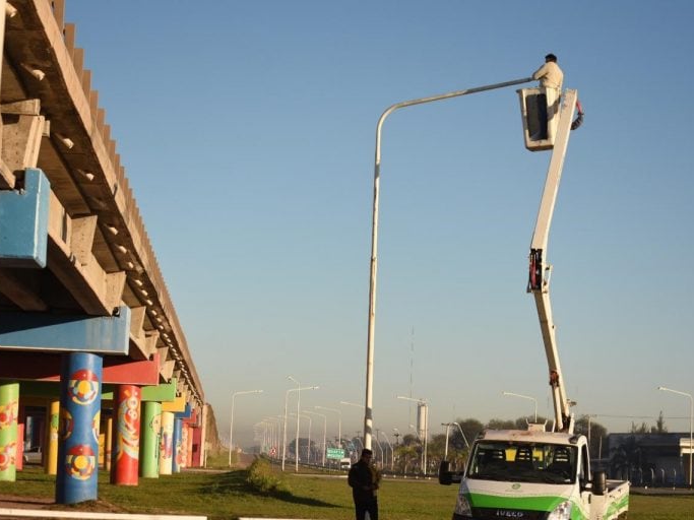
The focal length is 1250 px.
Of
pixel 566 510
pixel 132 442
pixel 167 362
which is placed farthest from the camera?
pixel 167 362

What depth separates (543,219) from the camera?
24278 millimetres

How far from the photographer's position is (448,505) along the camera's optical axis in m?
39.9

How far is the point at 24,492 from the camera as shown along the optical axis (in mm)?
35431

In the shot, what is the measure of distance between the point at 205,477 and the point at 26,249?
4719 centimetres

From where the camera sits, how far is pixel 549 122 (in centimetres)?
2195

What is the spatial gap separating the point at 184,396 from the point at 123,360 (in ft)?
111

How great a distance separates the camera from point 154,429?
187ft

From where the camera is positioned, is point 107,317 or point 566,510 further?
point 107,317

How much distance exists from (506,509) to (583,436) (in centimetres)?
290

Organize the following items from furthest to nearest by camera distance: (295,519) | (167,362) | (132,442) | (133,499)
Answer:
(167,362), (132,442), (133,499), (295,519)

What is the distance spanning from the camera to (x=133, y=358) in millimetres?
38689

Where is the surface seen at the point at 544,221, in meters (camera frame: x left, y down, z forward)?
(-3.84, -0.74, 24.23)

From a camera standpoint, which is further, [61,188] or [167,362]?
[167,362]

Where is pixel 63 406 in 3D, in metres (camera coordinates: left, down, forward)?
(6.80, 3.52, 29.96)

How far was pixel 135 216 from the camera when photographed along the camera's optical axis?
25448 millimetres

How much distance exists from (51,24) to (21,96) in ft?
7.24

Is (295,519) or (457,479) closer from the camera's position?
(457,479)

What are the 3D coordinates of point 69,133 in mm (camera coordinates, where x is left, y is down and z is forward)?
(3994, -1822, 17991)

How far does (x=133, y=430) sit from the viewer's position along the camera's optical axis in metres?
42.4

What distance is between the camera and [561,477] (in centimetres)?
2103

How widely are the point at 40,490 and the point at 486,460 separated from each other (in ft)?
64.2

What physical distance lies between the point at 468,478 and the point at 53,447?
127ft
